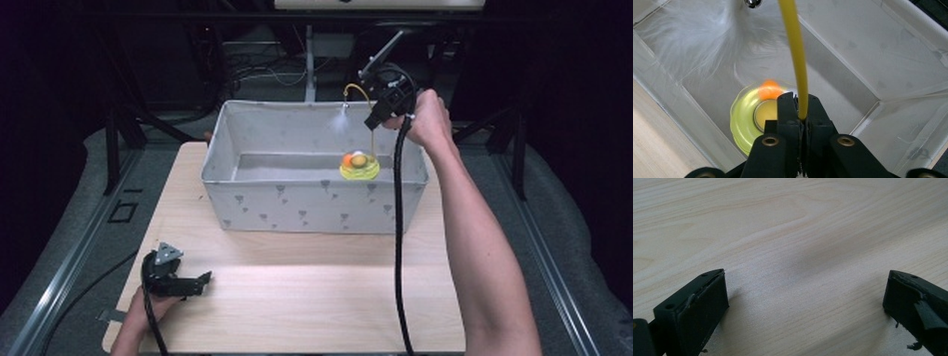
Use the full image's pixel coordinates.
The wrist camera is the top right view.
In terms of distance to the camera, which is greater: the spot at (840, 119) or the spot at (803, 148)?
the spot at (840, 119)
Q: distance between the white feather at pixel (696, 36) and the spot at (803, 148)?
38.6 cm
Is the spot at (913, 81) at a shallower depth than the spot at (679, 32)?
yes
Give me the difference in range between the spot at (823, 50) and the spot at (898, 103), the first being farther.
5.9 cm
